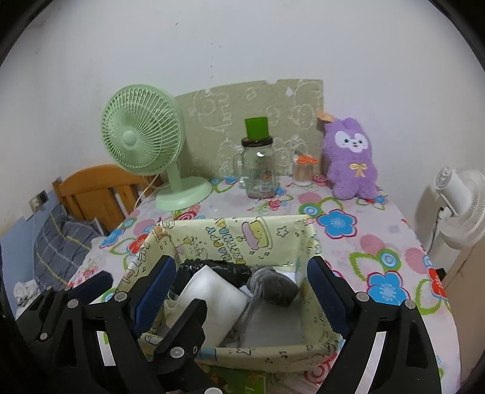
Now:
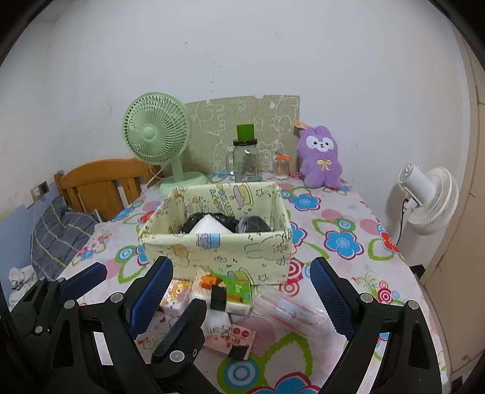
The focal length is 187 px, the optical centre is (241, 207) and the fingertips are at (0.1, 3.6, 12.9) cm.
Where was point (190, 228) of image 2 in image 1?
[183, 285]
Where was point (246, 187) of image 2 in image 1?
[262, 223]
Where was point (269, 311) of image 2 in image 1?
out of view
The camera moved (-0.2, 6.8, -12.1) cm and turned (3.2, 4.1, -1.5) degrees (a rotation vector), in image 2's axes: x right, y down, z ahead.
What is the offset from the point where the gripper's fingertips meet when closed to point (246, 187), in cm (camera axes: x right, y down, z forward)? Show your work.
In image 1: (262, 223)
Lens distortion: small
Without the rotation = (262, 223) rotated by (-3.2, -4.1, 1.5) degrees = (248, 234)
Shift in y = 234 − 187 = 47 px
Pixels from centre = 234 − 207 = 27 px
Depth = (focal length × move down − pixels from centre × move ahead) / shift = (187 × 6.8 − 27 × (-12.1)) / 47 = (1271.6 − (-326.7)) / 47 = 1598.3 / 47 = 34.0 cm
Right of the camera ≈ 1.1 cm
Down from the camera ≈ -3.7 cm
From the fingertips = (right, down, depth) − fingertips = (1.1, -3.7, 34.0) − (0.1, 3.6, 12.9) = (1.0, -7.3, 21.1) cm
Between the fingers? no
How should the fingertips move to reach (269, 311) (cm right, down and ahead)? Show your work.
In image 1: out of view, so can't triangulate
Depth by eye ≈ 21.3 cm
Right of the camera ≈ 3.7 cm
Down from the camera ≈ 13.3 cm
From the fingertips = (right, down, depth) − fingertips = (3.7, 13.3, 21.3) − (0.1, 3.6, 12.9) = (3.6, 9.7, 8.4) cm
Between the fingers? no
